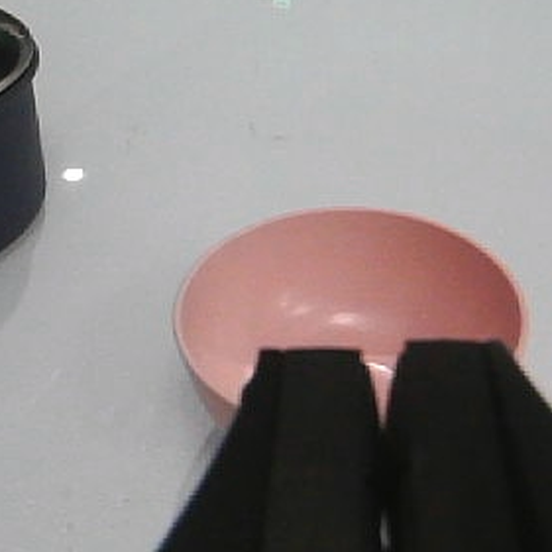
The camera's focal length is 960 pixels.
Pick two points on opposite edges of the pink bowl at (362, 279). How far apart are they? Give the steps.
Actual size ≈ 13.2 cm
Edges: (175, 324), (519, 294)
Size in the image = sqrt((519 - 175)^2 + (324 - 294)^2) = 345 px
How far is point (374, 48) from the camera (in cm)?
72.6
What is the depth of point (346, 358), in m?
0.11
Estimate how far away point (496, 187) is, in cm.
55.4
